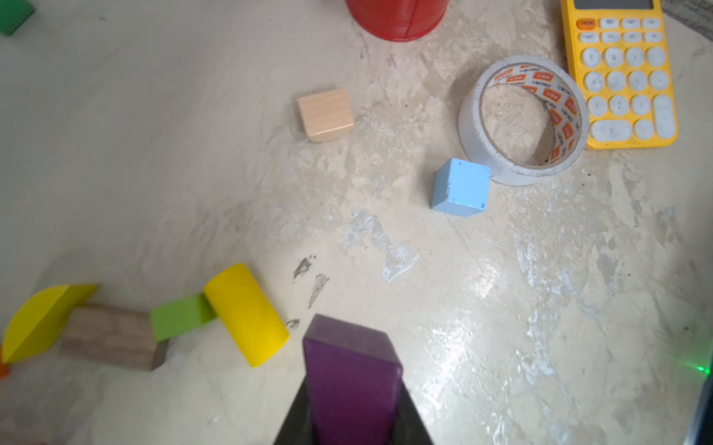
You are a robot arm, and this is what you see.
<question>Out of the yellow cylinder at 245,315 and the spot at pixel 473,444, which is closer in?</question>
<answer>The yellow cylinder at 245,315 is in front.</answer>
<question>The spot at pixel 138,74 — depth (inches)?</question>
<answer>8.2 inches or so.</answer>
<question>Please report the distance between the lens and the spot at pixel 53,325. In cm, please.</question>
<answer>Depth: 17.8 centimetres.</answer>
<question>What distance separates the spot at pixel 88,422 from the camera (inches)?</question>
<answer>Estimated at 7.2 inches.</answer>
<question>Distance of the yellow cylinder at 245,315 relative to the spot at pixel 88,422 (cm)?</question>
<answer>The distance is about 12.6 centimetres.</answer>
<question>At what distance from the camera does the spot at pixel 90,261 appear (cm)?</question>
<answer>19.1 centimetres.</answer>
